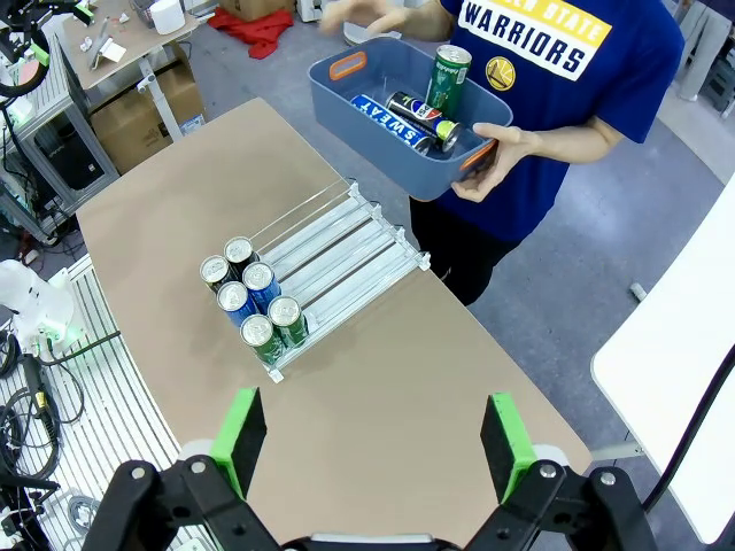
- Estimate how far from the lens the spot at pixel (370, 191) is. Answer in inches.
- About 77.9 in.
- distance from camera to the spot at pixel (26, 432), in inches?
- About 30.3 in.
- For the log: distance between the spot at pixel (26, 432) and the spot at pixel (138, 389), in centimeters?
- About 39.2 cm.
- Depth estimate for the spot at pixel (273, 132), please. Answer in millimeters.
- About 980 mm.
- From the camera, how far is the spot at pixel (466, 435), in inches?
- About 27.3 in.
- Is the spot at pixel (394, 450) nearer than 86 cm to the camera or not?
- Yes.
